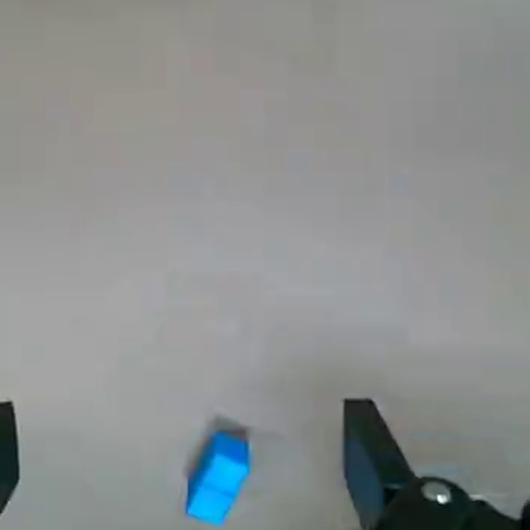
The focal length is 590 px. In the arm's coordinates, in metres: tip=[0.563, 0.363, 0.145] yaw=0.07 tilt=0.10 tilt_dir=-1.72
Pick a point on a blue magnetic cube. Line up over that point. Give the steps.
Blue magnetic cube: at (220, 474)
Going straight down, the gripper lands at: (206, 252)
Error right in the picture ≈ 0.006 m
Error up in the picture ≈ -0.114 m
Picture right, in the arm's axes = (cos(yaw), sin(yaw)) = (cos(0.07), sin(0.07)) = (0.998, 0.070)
Picture up, in the arm's axes = (-sin(yaw), cos(yaw)) = (-0.070, 0.998)
Move = error right * picture right + error up * picture up = 0.006 * (0.998, 0.070) + (-0.114) * (-0.070, 0.998) = (0.014, -0.113) m
Target = tip + move = (0.563, 0.363) + (0.014, -0.113) = (0.577, 0.250) m
Length of the move = sqrt(0.014^2 + (-0.113)^2) = 0.114 m
Lined up before moving (within 0.02 m)? 0.114 >= 0.02, so no
